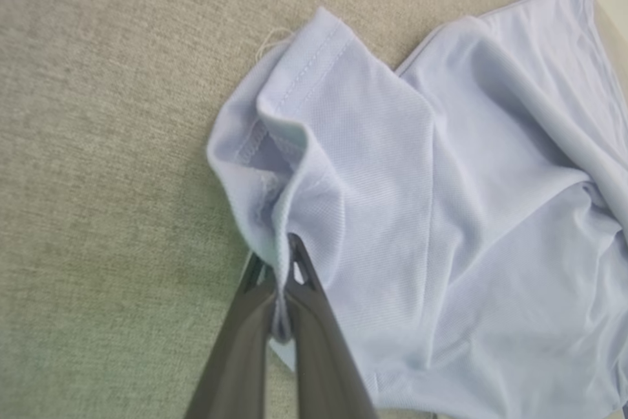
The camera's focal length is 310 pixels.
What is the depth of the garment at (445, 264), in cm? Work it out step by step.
True size ~ 19.5 cm
Opposite edges: (439, 28), (450, 416)
Apparent size = sqrt((450 - 439)**2 + (416 - 28)**2) = 388 px
Depth = focal length * true size / apparent size = 310 * 19.5 / 388 = 15.6 cm
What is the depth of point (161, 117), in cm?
10.8
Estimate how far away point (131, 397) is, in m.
0.106
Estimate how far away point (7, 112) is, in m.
0.090
